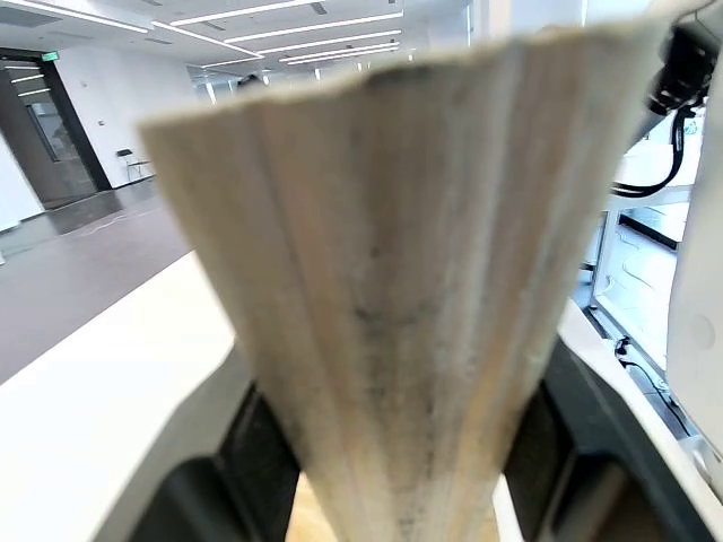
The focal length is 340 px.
Prompt: The spot at (x=671, y=82) — depth, in cm? Tell me briefly.
Response: Estimated at 28.6 centimeters.

Prompt: What depth does the camera see the spot at (x=337, y=428) at, in cm? Tell me briefly.
Response: It's roughly 6.0 centimeters from the lens.

Prompt: For this photo, is the spot at (x=34, y=370) or the spot at (x=209, y=387) closer to the camera? Tell me briefly.
Response: Closer: the spot at (x=209, y=387)

